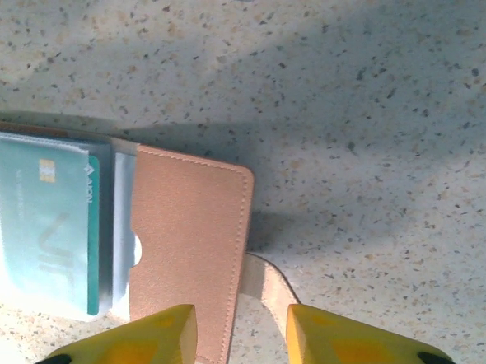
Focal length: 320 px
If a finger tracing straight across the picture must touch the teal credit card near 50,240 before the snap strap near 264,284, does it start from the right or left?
Left
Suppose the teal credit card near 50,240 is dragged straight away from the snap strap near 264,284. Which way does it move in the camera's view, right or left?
Left
